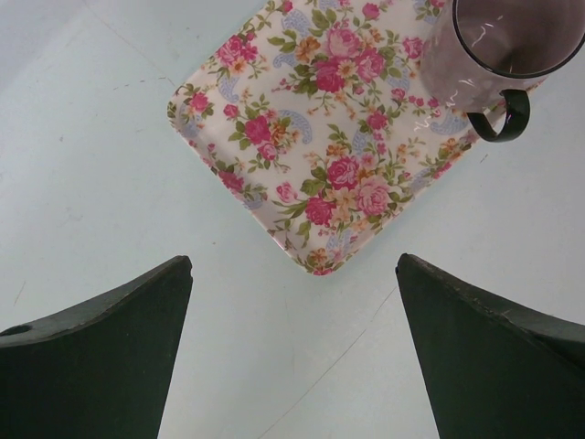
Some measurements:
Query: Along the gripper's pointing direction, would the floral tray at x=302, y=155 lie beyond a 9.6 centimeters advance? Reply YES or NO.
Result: YES
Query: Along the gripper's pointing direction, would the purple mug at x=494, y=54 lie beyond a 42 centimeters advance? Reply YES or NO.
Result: NO
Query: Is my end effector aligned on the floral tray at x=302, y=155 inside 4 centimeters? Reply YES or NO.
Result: NO
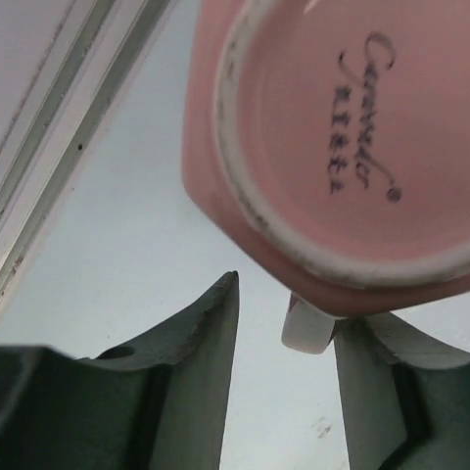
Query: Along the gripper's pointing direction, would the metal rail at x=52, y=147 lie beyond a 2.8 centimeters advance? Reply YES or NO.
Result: YES
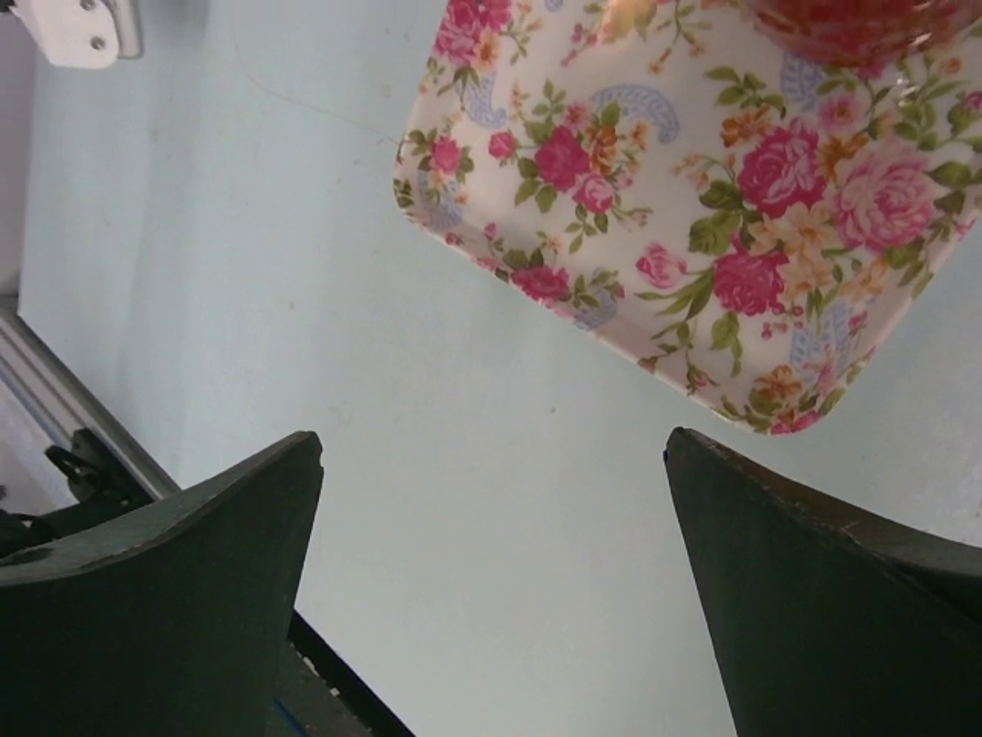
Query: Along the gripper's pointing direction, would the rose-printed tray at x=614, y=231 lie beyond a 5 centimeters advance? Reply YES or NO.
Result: YES
